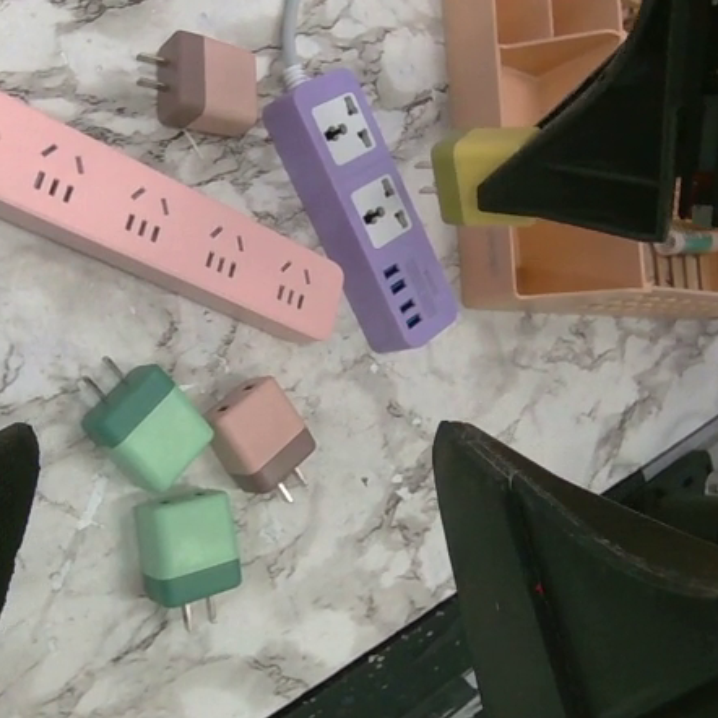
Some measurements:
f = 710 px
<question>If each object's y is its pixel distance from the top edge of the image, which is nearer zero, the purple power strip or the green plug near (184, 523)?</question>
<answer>the purple power strip</answer>
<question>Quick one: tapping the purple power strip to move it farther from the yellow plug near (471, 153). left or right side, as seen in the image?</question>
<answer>right</answer>
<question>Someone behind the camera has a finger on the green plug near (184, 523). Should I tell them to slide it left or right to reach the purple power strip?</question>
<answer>right</answer>
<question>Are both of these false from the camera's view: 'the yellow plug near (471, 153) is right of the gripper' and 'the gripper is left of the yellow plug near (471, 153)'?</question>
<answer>no</answer>
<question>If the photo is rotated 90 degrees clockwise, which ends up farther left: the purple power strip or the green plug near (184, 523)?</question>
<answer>the green plug</answer>
